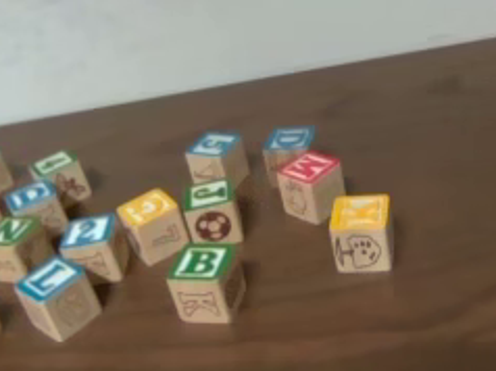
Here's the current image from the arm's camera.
- Tell me the width of the cube located at (55, 290) in the real world. [cm] Number only.
= 3.5
- Tell me the distance between the camera and the yellow block located at (361, 211). [cm] Number only.
= 36.8
- Tell me how far into the scene the cube located at (55, 290) sits, measured from the camera. [cm] Number only.
= 35.9
